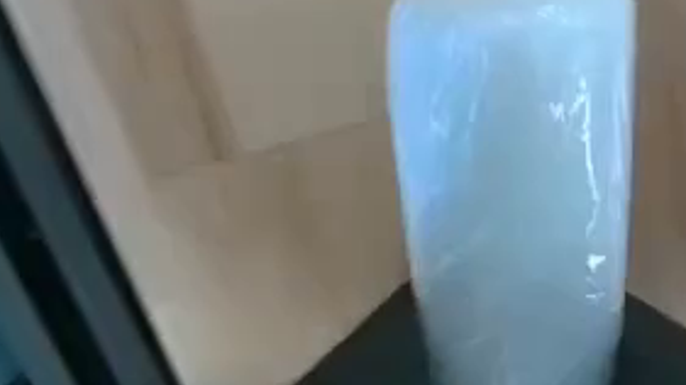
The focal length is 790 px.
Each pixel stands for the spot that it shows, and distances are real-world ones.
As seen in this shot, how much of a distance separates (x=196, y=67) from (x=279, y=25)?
0.035 feet

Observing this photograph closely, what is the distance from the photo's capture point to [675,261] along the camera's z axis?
0.099 meters

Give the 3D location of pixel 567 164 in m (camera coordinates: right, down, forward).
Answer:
(0.022, -0.003, 0.075)

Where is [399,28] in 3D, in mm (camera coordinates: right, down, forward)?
(6, -16, 77)

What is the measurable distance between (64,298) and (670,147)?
0.078 m

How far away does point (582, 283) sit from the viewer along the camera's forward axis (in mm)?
81

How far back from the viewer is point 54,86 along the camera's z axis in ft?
0.308

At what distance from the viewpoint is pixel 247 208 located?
0.321 ft

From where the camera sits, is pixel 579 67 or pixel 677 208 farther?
pixel 677 208

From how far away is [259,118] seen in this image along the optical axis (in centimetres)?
9.4

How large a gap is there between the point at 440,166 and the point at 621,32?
22 millimetres

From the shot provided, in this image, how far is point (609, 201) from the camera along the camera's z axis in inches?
3.08

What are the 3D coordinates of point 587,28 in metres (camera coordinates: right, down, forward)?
(0.023, -0.015, 0.071)

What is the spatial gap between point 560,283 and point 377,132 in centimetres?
2.8

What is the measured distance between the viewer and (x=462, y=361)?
0.278 ft

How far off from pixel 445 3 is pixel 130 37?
3.8 cm

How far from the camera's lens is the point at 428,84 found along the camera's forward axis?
75 millimetres

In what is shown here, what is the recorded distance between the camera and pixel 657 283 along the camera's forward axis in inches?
3.95

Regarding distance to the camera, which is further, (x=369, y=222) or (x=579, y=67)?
(x=369, y=222)
